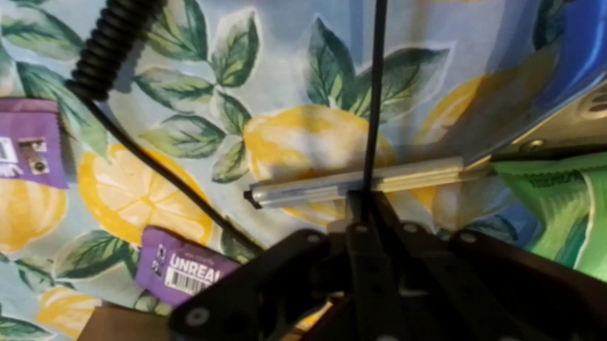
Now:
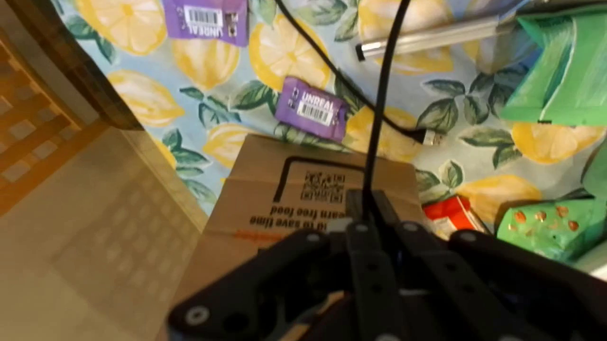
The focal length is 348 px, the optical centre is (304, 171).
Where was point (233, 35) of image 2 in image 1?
[42, 173]
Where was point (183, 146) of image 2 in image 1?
[5, 314]
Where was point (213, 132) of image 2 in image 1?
[48, 297]
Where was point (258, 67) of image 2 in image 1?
[100, 213]
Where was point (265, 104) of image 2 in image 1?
[120, 263]
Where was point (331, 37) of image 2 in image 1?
[207, 175]
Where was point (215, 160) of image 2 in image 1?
[59, 332]
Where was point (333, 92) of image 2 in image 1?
[220, 251]
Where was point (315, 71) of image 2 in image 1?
[188, 222]
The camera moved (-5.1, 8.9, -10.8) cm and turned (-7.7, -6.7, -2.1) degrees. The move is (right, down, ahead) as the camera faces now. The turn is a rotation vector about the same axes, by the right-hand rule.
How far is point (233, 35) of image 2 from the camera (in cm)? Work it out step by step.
Same point in image 1: (42, 173)
Lens distortion: small
With the camera's turn undone = (42, 173) rotated by (7.7, 6.7, 2.1) degrees = (100, 119)
Shift in x = 100 - 233 = -133 px
Pixels from centre = 100 - 304 = -204 px
Depth = (focal length * move right - pixels from centre * move ahead) / shift = (348 * (-5.1) - (-204) * (-10.8)) / (-133) = (-1774.8 - 2203.2) / (-133) = -3978 / (-133) = 29.9 cm
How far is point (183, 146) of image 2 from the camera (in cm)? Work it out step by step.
Same point in image 1: (5, 314)
Lens distortion: small
With the camera's turn undone = (5, 314) rotated by (7.7, 6.7, 2.1) degrees = (76, 244)
Shift in x = 76 - 183 = -107 px
Pixels from centre = 76 - 304 = -228 px
Depth = (focal length * move right - pixels from centre * move ahead) / shift = (348 * (-5.1) - (-228) * (-10.8)) / (-107) = (-1774.8 - 2462.4) / (-107) = -4237.2 / (-107) = 39.6 cm
